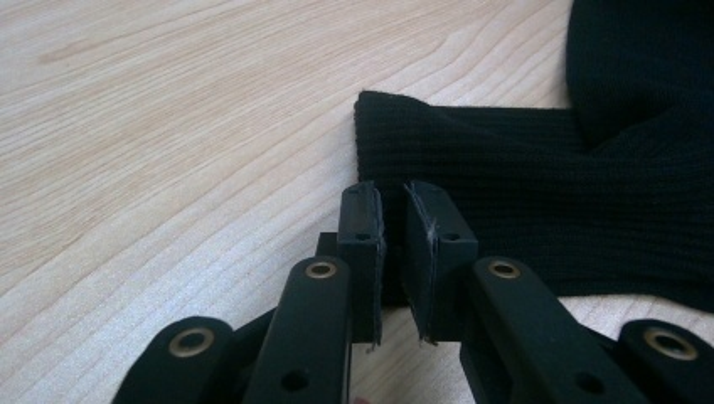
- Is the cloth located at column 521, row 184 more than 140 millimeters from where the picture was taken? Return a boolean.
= false
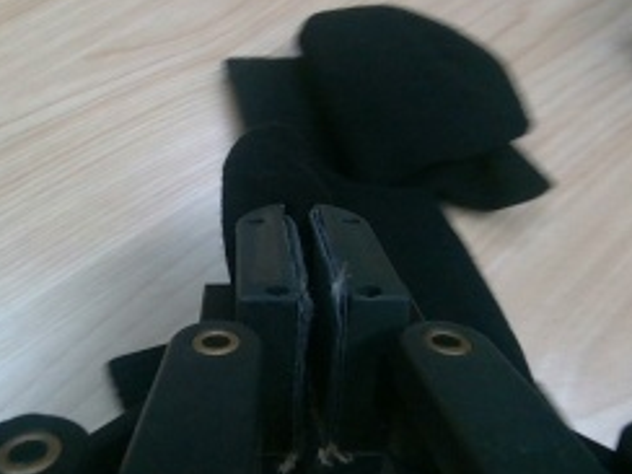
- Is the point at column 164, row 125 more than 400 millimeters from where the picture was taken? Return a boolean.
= false
